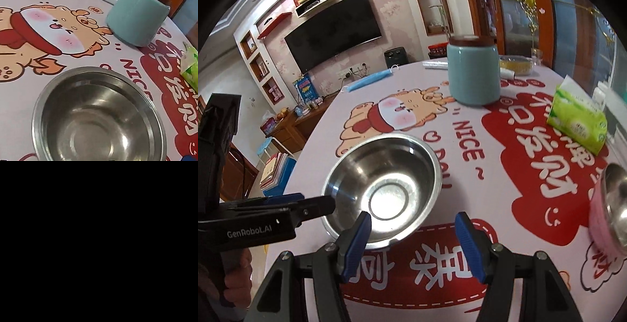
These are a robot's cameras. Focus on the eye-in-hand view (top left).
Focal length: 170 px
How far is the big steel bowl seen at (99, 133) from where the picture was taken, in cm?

19.6 cm

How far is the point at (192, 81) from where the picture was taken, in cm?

38.2 cm

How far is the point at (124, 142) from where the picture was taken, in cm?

20.3 cm

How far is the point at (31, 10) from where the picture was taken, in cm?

31.1 cm

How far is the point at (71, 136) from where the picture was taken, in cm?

17.8 cm

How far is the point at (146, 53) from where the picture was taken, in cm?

37.4 cm

